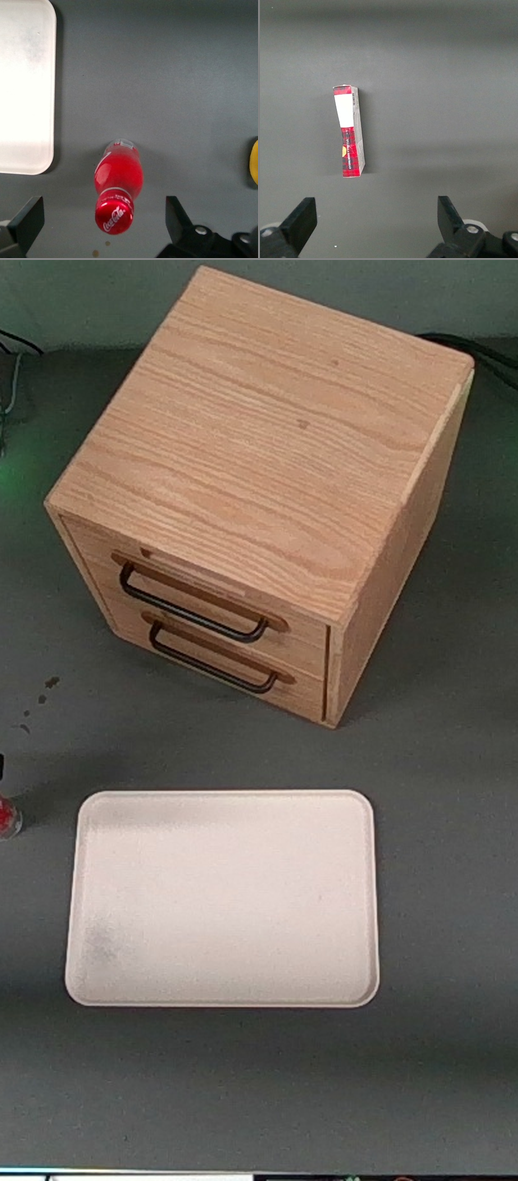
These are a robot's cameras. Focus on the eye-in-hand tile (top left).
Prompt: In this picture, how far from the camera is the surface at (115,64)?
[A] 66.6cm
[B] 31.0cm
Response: [B]

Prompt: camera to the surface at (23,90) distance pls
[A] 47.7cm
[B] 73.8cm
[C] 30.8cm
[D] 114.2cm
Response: [C]

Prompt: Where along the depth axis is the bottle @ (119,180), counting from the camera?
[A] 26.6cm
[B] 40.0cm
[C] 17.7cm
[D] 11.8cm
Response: [C]

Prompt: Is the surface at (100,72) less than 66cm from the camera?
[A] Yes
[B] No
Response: [A]

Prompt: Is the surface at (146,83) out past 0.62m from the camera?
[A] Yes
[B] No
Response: [B]

